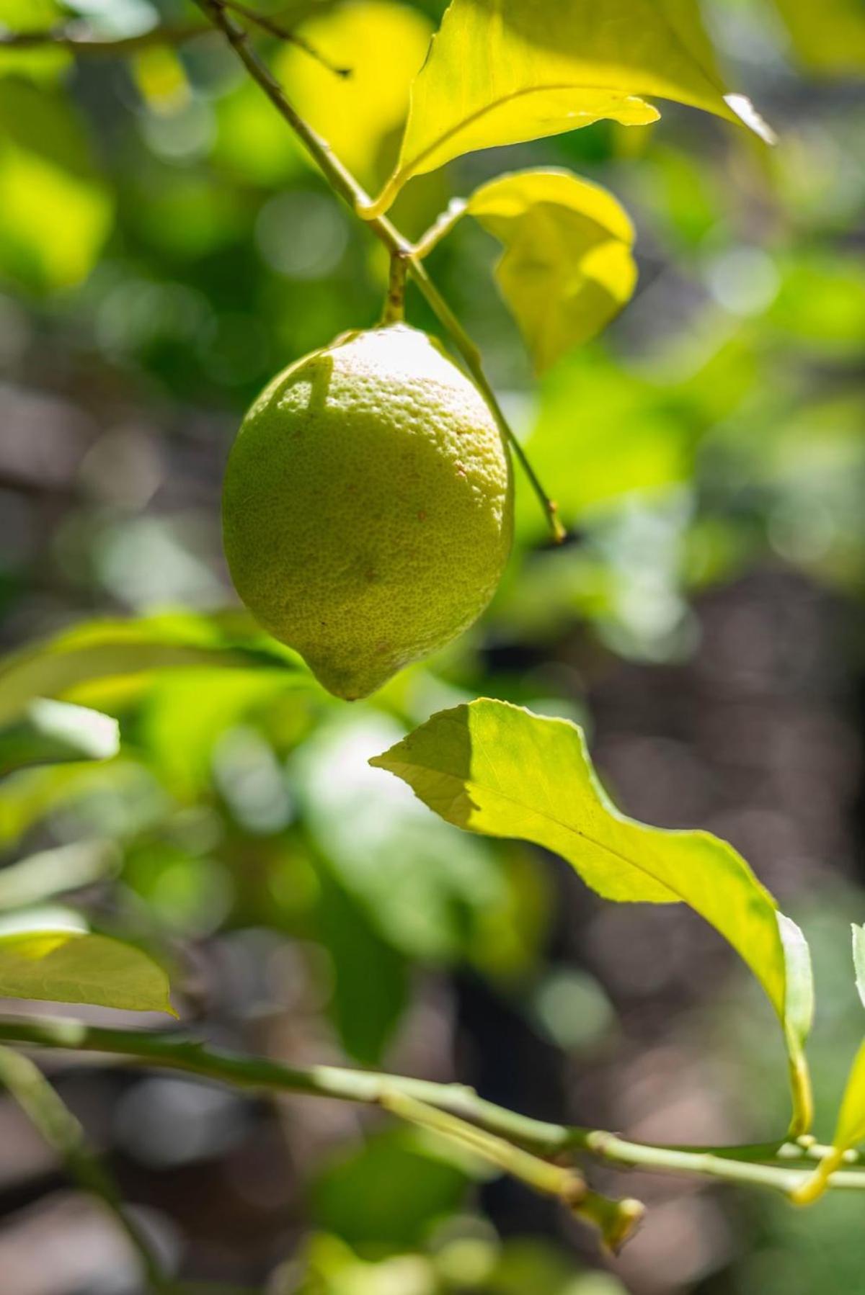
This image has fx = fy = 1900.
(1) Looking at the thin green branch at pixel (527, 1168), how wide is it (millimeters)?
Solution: 7 millimeters
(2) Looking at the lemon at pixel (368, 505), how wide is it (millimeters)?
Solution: 56 millimeters
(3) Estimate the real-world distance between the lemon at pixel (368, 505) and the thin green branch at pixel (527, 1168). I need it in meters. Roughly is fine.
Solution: 0.19 meters
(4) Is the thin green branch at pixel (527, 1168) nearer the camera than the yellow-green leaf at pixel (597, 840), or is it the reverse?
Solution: the yellow-green leaf
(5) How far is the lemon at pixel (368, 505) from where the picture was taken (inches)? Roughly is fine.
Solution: 14 inches
